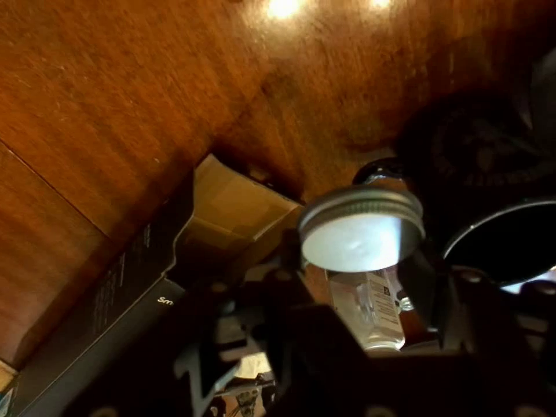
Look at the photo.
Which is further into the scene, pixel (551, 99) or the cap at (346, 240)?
Pixel (551, 99).
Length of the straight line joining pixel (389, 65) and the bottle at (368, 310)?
0.187 m.
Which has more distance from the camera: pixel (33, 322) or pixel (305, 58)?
Pixel (33, 322).
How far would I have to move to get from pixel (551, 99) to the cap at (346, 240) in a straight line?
0.180 m.
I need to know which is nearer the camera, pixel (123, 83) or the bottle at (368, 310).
Pixel (123, 83).
